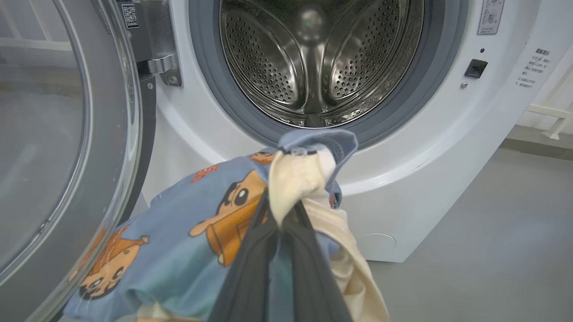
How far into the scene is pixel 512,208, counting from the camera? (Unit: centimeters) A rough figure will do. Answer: 76 cm from the camera.
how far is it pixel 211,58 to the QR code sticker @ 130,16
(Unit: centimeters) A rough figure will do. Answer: That's roughly 9 cm.
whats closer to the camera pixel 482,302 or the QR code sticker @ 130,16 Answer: The QR code sticker @ 130,16 is closer.
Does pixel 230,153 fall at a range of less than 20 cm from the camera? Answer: no
